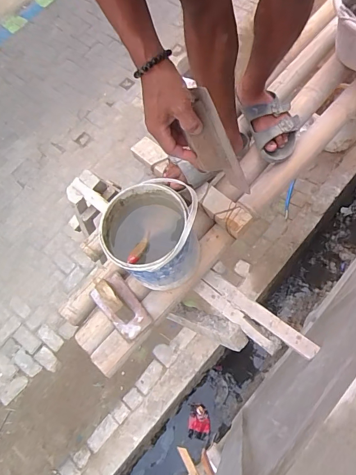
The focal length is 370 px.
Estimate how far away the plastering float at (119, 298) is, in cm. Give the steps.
Edges: (100, 278), (140, 333)
Actual size ≈ 15.7 cm
Size in the image = √((140 − 100)² + (333 − 278)²) = 68 px
Depth = focal length × actual size / size in the image = 370 × 15.7 / 68 = 85.4 cm
